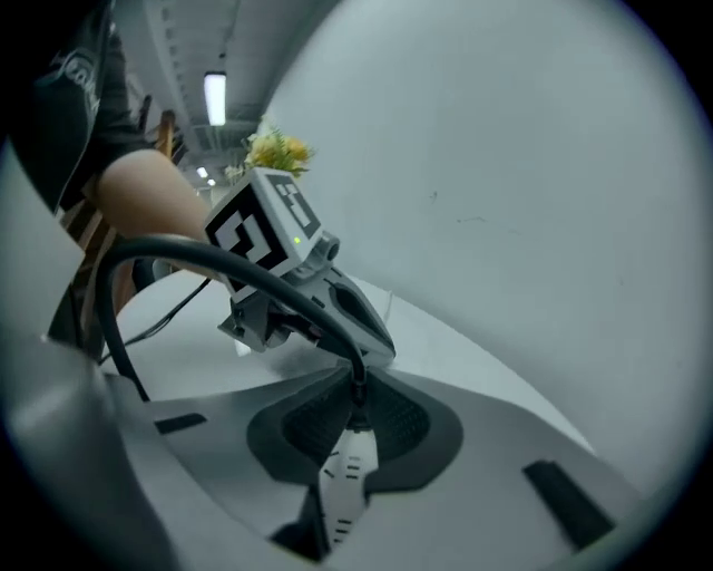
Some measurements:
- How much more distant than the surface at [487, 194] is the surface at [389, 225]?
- 0.171 m
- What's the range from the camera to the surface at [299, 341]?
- 0.222 m
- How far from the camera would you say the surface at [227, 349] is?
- 0.188 m
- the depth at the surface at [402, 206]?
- 0.337 m
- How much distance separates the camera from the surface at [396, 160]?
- 0.320 m
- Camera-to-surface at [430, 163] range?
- 0.265 m
